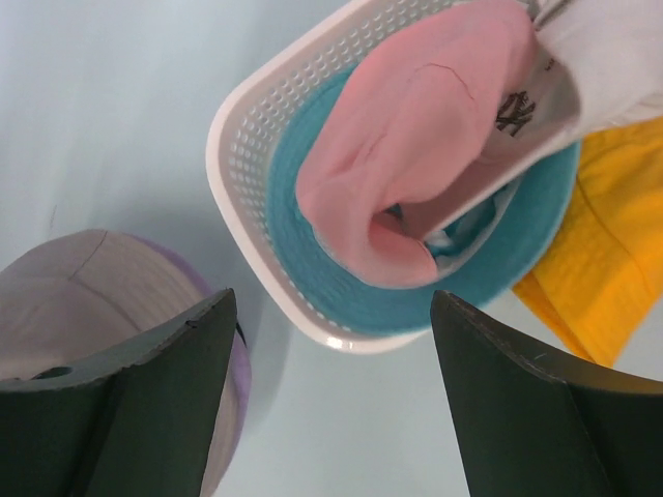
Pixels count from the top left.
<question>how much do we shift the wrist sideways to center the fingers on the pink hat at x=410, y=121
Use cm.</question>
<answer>Best guess: 3.7 cm to the right.</answer>
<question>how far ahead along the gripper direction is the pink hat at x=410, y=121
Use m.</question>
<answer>The pink hat at x=410, y=121: 0.089 m.</answer>
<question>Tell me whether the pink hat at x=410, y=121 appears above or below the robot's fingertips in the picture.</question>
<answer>The pink hat at x=410, y=121 appears above the robot's fingertips in the picture.</answer>
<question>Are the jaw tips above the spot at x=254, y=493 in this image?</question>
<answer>Yes.</answer>
